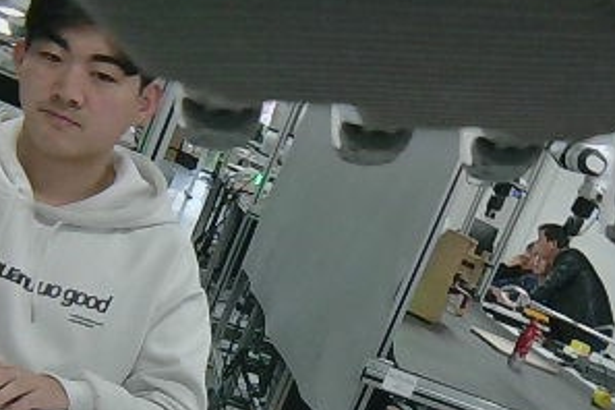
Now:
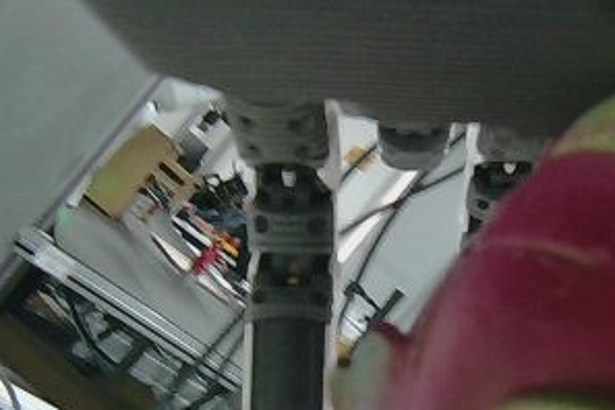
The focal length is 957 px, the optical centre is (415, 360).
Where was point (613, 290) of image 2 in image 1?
out of view
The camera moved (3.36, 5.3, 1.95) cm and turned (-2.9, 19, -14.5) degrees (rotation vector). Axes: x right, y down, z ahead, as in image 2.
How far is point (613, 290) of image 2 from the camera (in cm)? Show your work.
Same point in image 1: out of view, so can't triangulate
Estimated depth: about 8.6 cm
